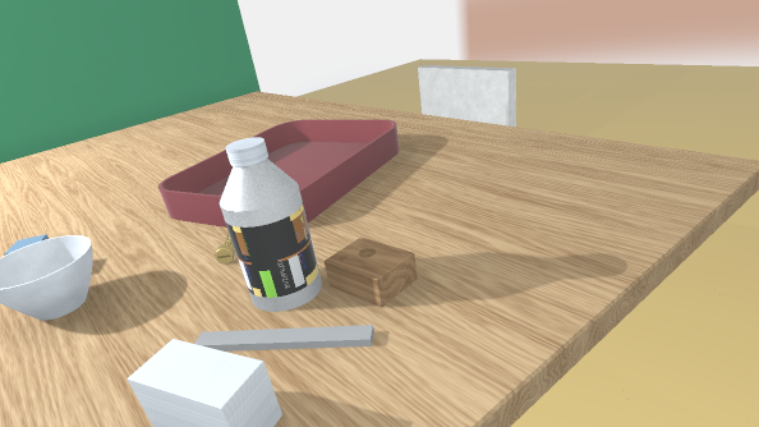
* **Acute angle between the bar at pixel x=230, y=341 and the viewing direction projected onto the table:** 80°
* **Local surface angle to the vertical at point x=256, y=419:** 0°
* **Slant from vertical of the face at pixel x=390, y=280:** 1°
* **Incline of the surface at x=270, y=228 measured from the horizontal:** 90°
